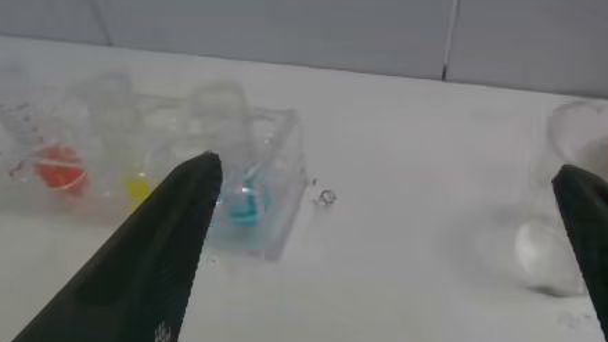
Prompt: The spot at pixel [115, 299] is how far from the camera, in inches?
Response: Roughly 3 inches

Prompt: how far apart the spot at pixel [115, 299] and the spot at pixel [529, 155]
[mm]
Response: Roughly 384 millimeters

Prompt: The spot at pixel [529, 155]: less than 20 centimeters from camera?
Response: No

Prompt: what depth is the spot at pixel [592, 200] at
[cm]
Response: Roughly 10 centimeters

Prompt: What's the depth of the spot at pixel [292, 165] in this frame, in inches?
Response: Roughly 15 inches

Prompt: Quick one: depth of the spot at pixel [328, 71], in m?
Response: Roughly 0.50 meters

